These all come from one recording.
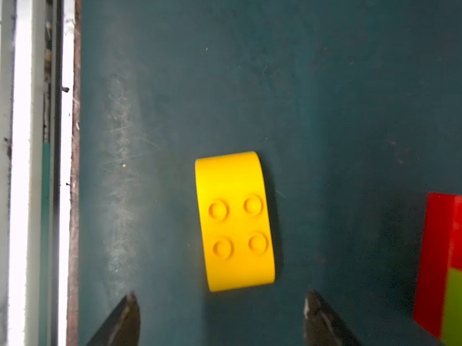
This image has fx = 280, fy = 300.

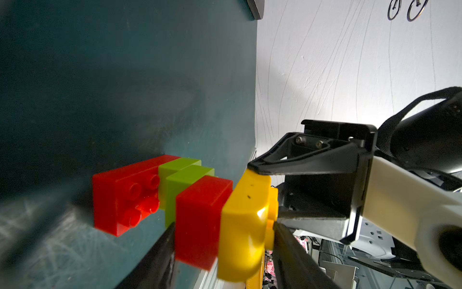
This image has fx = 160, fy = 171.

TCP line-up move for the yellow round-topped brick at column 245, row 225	right 7 millimetres, up 26 millimetres
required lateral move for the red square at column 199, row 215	left
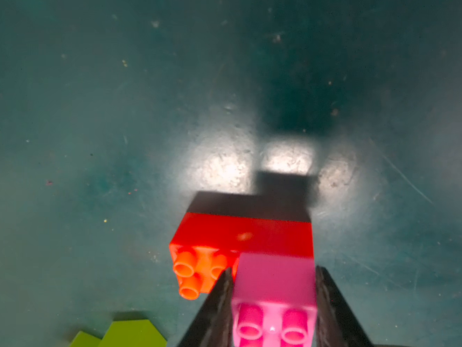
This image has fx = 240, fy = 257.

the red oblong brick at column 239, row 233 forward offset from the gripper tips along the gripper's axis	20 millimetres
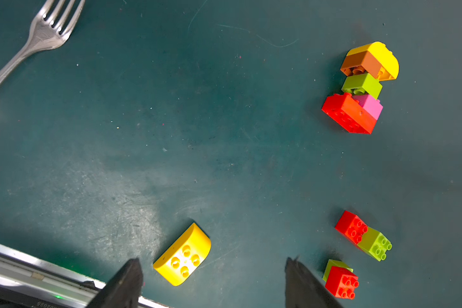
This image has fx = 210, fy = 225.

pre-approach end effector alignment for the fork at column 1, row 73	left 180 millimetres, up 63 millimetres
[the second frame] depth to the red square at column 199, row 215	71 millimetres
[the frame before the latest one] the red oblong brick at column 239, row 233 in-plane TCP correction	left 13 millimetres, up 6 millimetres
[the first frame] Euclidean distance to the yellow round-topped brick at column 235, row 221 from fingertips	44 millimetres
